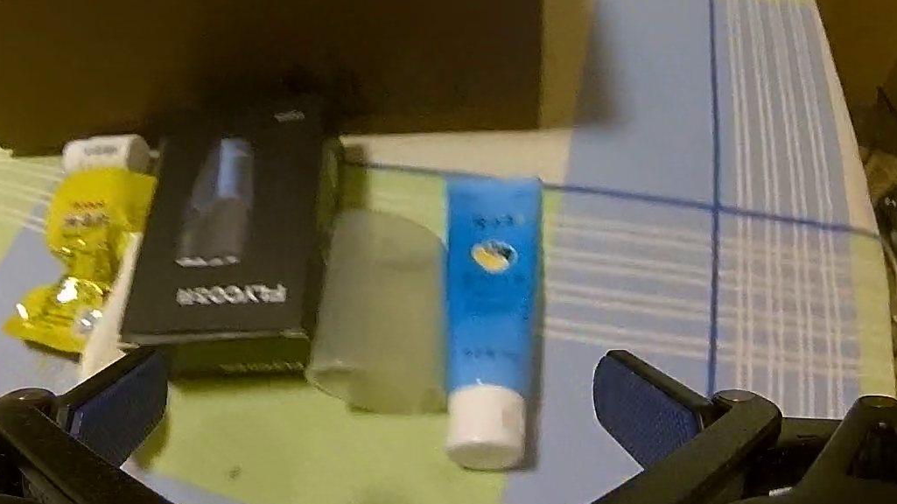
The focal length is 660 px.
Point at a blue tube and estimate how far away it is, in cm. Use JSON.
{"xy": [496, 219], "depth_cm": 29.4}
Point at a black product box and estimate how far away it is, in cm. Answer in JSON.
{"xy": [229, 270], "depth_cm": 25.2}
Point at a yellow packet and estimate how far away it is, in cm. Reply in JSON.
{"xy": [98, 206], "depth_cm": 31.7}
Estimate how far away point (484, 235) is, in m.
0.286
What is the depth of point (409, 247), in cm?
26.6
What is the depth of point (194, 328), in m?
0.238
